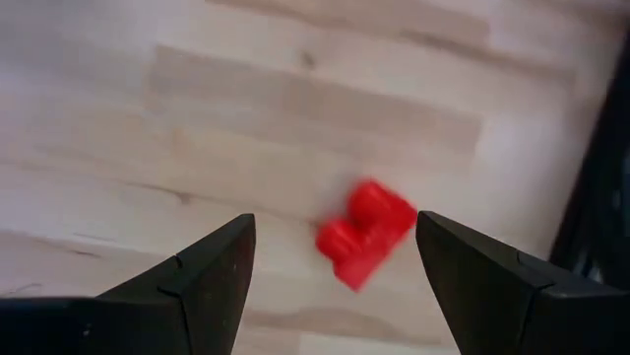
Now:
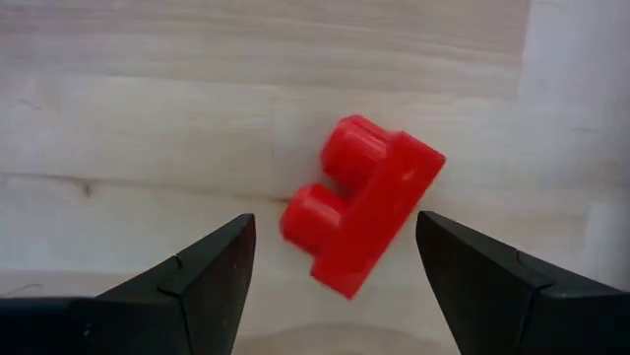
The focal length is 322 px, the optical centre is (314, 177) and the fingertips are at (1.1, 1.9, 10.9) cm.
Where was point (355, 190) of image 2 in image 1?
[368, 227]
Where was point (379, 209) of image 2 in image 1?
[382, 239]
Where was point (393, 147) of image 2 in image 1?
[394, 204]
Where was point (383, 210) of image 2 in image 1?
[385, 240]
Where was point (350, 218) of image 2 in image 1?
[363, 243]
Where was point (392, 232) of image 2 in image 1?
[390, 253]
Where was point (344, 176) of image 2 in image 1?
[361, 216]
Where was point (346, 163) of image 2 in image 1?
[365, 209]
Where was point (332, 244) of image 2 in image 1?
[350, 257]
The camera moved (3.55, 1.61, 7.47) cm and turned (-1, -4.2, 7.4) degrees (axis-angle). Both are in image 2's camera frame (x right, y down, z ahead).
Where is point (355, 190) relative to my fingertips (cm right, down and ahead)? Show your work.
Same point in image 1: (368, 227)
Lens distortion: small
Corrected for the turn = (368, 227) rotated by (1, 4.2, -7.4) degrees = (398, 213)
Parallax in x = 398 - 355 = 43 px
Pixels from centre = 398 - 314 = 84 px
Depth = (focal length * move right - pixels from centre * move ahead) / parallax = (322 * 3.55 - 84 * 7.47) / 43 = (1143.1 - 627.48) / 43 = 515.62 / 43 = 12.0 cm
Right of the camera = (x - centre x) * depth / focal length = (355 - 314) * 12.0 / 322 = 1.5 cm
Down from the camera = (y - centre y) * depth / focal length = (190 - 177) * 12.0 / 322 = 0.5 cm
From the fingertips = (right, down, depth) - fingertips = (1.5, 0.5, 12.0) - (1.1, 1.9, 10.9) = (0.4, -1.4, 1.1) cm
Between the fingers? maybe
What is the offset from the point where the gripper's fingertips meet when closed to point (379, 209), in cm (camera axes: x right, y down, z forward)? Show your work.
Same point in image 1: (382, 239)
Lens distortion: small
Corrected for the turn = (382, 239) rotated by (1, 4.2, -7.4) degrees = (414, 223)
Parallax in x = 414 - 379 = 35 px
Pixels from centre = 414 - 314 = 100 px
Depth = (focal length * move right - pixels from centre * move ahead) / parallax = (322 * 3.55 - 100 * 7.47) / 35 = (1143.1 - 747) / 35 = 396.1 / 35 = 11.3 cm
Right of the camera = (x - centre x) * depth / focal length = (379 - 314) * 11.3 / 322 = 2.3 cm
Down from the camera = (y - centre y) * depth / focal length = (209 - 177) * 11.3 / 322 = 1.1 cm
From the fingertips = (right, down, depth) - fingertips = (2.3, 1.1, 11.3) - (1.1, 1.9, 10.9) = (1.2, -0.8, 0.4) cm
Between the fingers? maybe
